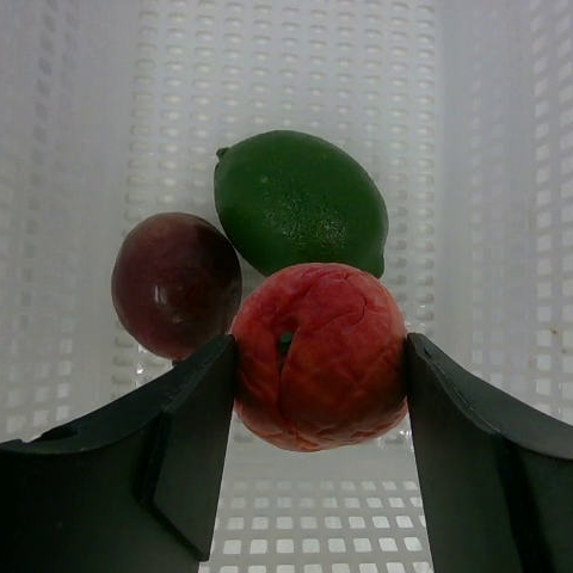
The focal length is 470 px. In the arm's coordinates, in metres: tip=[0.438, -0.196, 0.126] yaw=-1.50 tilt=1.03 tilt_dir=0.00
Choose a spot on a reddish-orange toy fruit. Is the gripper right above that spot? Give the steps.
Reddish-orange toy fruit: at (320, 356)
Going straight down, the gripper lands at: (319, 347)
Offset right in the image: about -0.002 m
Offset up in the image: about -0.003 m
Image right, in the arm's axes = (cos(yaw), sin(yaw)) = (cos(-1.50), sin(-1.50)) = (0.071, -0.997)
Image up, in the arm's axes = (-sin(yaw), cos(yaw)) = (0.997, 0.071)
Move = offset right * image right + offset up * image up = -0.002 * (0.071, -0.997) + (-0.003) * (0.997, 0.071) = (-0.003, 0.002) m
Goal = tip + move = (0.438, -0.196) + (-0.003, 0.002) = (0.435, -0.194) m
Distance to move = sqrt((-0.003)^2 + 0.002^2) = 0.004 m
Lined up (within 0.02 m)? 0.004 < 0.02, so yes
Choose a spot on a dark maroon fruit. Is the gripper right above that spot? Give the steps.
Dark maroon fruit: at (176, 285)
Going straight down, the gripper lands at: (319, 347)
Offset right in the image: about -0.054 m
Offset up in the image: about 0.026 m
Image right, in the arm's axes = (cos(yaw), sin(yaw)) = (cos(-1.50), sin(-1.50)) = (0.071, -0.997)
Image up, in the arm's axes = (-sin(yaw), cos(yaw)) = (0.997, 0.071)
Move = offset right * image right + offset up * image up = -0.054 * (0.071, -0.997) + 0.026 * (0.997, 0.071) = (0.022, 0.056) m
Goal = tip + move = (0.438, -0.196) + (0.022, 0.056) = (0.460, -0.140) m
Distance to move = sqrt(0.022^2 + 0.056^2) = 0.060 m
Lined up (within 0.02 m)? 0.060 >= 0.02, so no
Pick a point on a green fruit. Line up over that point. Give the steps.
Green fruit: at (302, 201)
Going straight down, the gripper lands at: (319, 347)
Offset right in the image: about -0.004 m
Offset up in the image: about 0.059 m
Image right, in the arm's axes = (cos(yaw), sin(yaw)) = (cos(-1.50), sin(-1.50)) = (0.071, -0.997)
Image up, in the arm's axes = (-sin(yaw), cos(yaw)) = (0.997, 0.071)
Move = offset right * image right + offset up * image up = -0.004 * (0.071, -0.997) + 0.059 * (0.997, 0.071) = (0.059, 0.008) m
Goal = tip + move = (0.438, -0.196) + (0.059, 0.008) = (0.497, -0.188) m
Distance to move = sqrt(0.059^2 + 0.008^2) = 0.060 m
Lined up before the move (within 0.02 m)? 0.060 >= 0.02, so no
